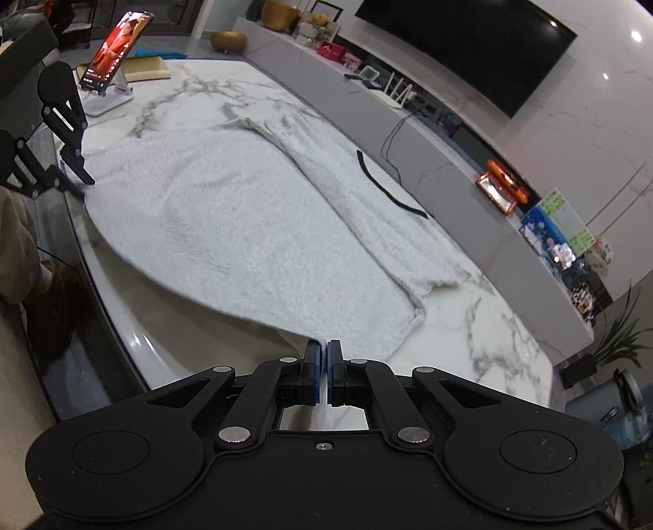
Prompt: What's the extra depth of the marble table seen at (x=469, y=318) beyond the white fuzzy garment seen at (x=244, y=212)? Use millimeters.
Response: 99

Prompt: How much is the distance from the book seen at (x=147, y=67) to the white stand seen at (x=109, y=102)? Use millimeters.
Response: 192

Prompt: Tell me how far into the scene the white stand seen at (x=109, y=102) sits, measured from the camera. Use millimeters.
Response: 342

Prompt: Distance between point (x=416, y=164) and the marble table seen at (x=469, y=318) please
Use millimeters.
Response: 1243

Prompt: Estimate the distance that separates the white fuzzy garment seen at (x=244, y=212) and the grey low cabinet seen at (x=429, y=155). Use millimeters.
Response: 1350

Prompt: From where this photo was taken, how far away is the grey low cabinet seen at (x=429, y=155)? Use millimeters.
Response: 1415

